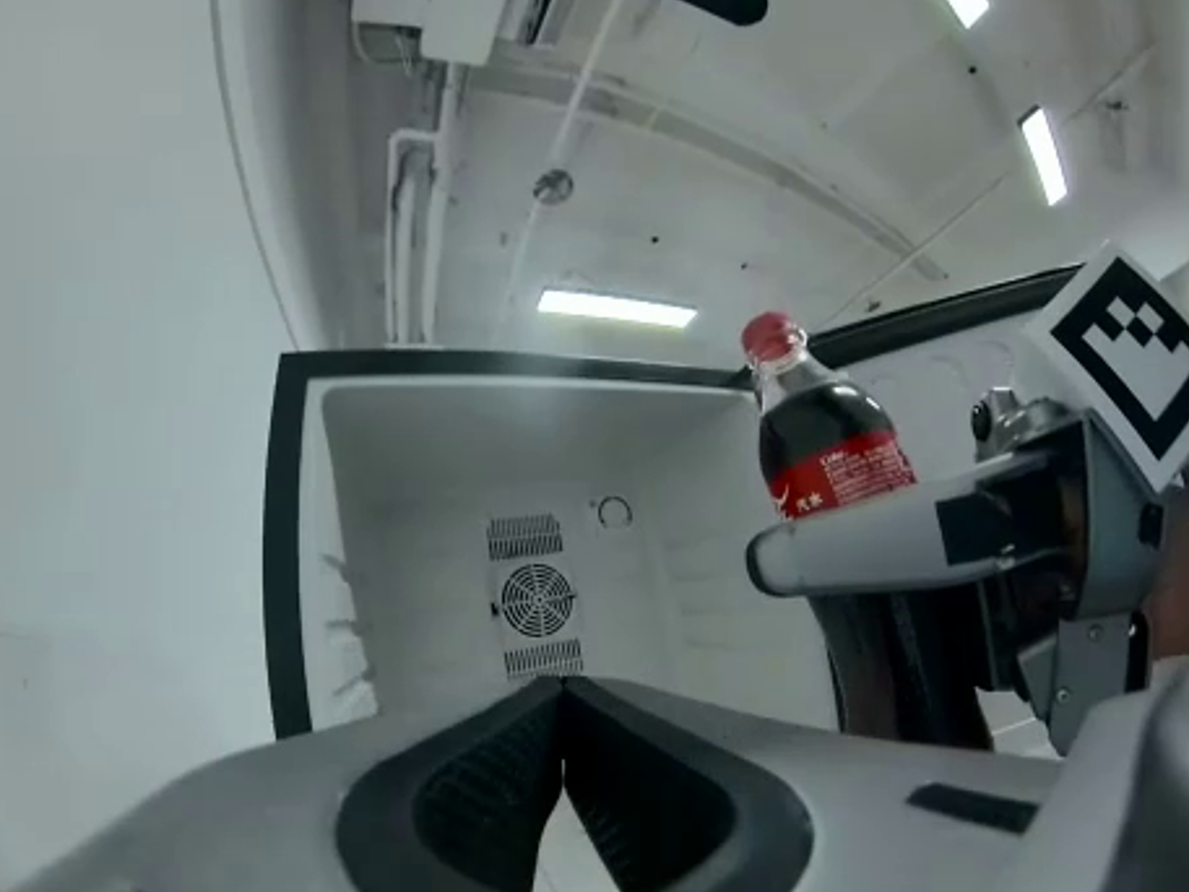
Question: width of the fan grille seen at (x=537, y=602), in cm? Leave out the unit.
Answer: 7.9

